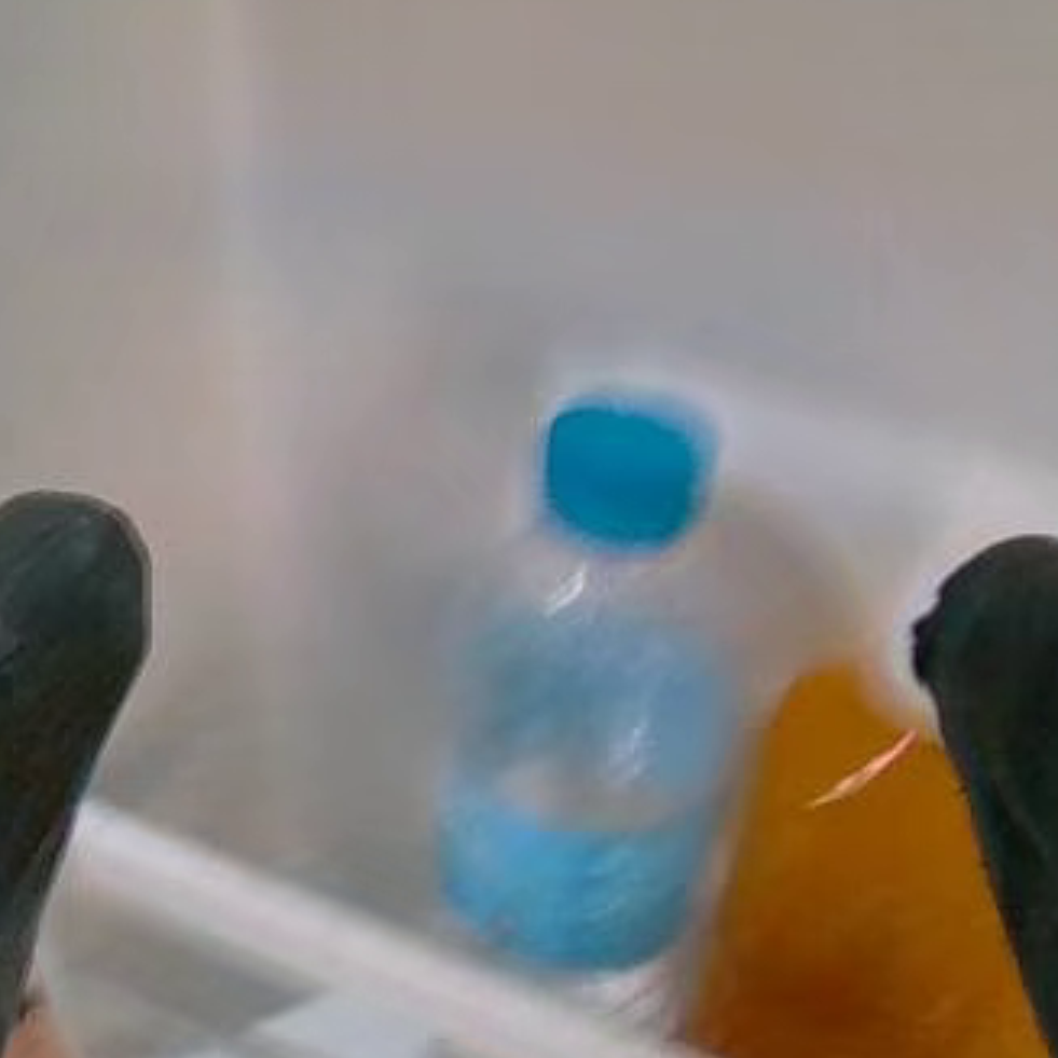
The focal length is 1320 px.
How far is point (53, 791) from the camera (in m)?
0.087
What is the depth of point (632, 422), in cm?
21.4
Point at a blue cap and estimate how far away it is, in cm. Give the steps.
Position in the image: (626, 457)
Endpoints: (545, 472), (710, 472)
Size in the image = 710 − 545 = 165 px
Real size ≈ 2.7 cm
Depth = focal length × real size / size in the image = 1320 × 2.7 / 165 = 21.6 cm
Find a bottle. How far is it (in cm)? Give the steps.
Position in the image: (596, 687)
Endpoints: (552, 987), (636, 394)
Size in the image = √((636 − 552)² + (987 − 394)²) = 599 px
Real size ≈ 11.0 cm
Depth = focal length × real size / size in the image = 1320 × 11.0 / 599 = 24.2 cm
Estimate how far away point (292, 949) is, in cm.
24.7
